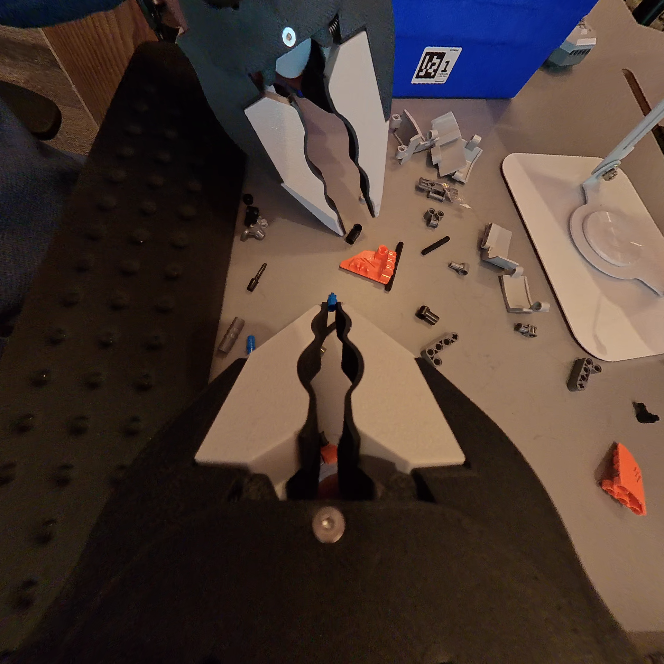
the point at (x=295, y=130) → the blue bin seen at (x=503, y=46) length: 10.6 in
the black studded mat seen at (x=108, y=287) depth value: 6.2 in
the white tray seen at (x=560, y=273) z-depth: 9.9 in
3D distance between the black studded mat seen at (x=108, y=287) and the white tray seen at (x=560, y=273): 13.6 in
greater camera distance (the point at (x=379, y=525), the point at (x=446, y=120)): The point at (x=446, y=120)
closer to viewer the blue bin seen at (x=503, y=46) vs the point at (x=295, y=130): The point at (x=295, y=130)
